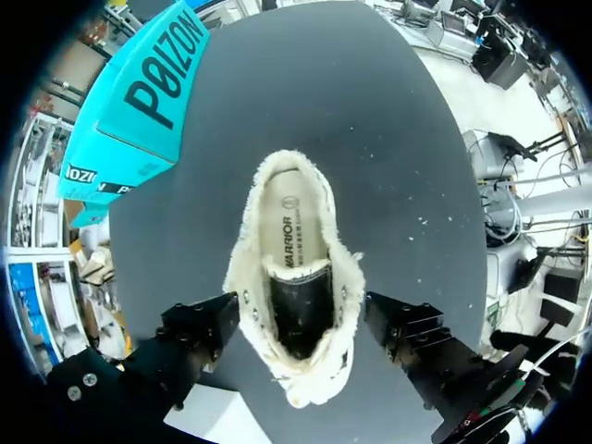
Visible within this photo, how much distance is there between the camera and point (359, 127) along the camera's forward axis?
0.202m

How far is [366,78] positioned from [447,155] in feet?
0.493

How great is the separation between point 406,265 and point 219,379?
31.7 cm

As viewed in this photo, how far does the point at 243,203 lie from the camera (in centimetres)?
22.1

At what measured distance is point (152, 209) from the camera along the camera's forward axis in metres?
0.249

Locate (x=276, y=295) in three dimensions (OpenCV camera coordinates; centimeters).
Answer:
(-1.9, 5.0, 13.7)

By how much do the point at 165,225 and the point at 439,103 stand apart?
44.2 cm

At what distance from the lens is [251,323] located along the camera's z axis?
119 mm

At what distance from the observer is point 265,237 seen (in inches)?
6.75

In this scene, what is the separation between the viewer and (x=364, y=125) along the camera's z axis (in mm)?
201

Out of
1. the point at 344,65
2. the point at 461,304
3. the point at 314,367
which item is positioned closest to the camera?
the point at 314,367

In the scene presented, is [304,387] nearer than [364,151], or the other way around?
[304,387]

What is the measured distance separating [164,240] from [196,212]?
0.258 feet

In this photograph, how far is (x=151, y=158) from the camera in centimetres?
19.7

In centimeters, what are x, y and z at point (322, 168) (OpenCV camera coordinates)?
(2.3, -6.4, 20.8)

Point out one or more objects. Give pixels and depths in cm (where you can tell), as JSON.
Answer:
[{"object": "tongue", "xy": [298, 324], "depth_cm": 13.5}, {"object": "shoe", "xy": [294, 260]}]

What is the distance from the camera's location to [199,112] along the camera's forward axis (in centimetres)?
24.1

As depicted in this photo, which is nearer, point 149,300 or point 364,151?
point 364,151
